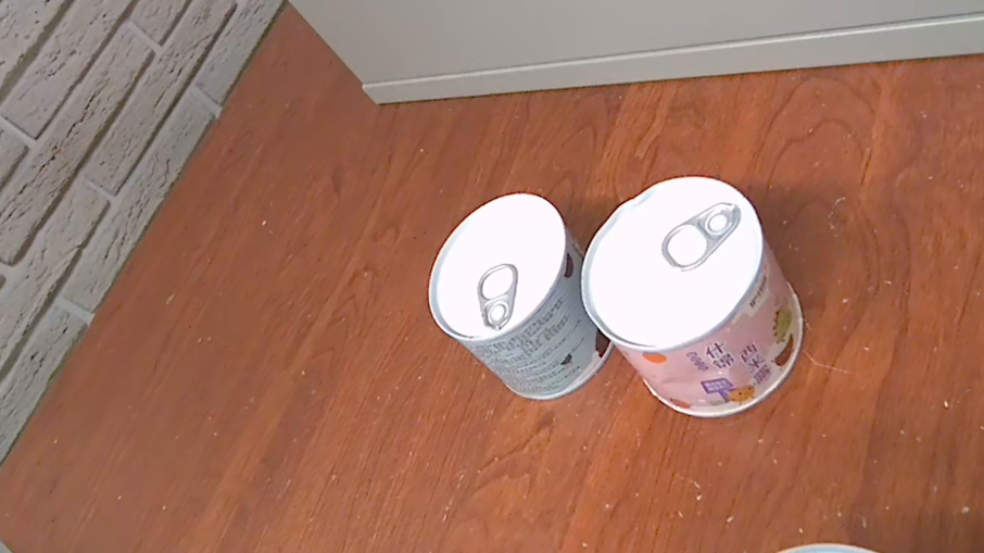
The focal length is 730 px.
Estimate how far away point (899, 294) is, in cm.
29.7
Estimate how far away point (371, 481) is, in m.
0.406
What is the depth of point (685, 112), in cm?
41.3
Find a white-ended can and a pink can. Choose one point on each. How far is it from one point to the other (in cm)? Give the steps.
White-ended can: pixel (503, 289), depth ~ 33.8 cm
Pink can: pixel (691, 299), depth ~ 28.0 cm
Gap in the image plane ~ 7.1 cm
Depth gap = 33.8 - 28.0 = 5.8 cm
Straight-line distance = sqrt(gap in the image plane**2 + depth gap**2) = sqrt(7.1**2 + 5.8**2) = 9.2 cm
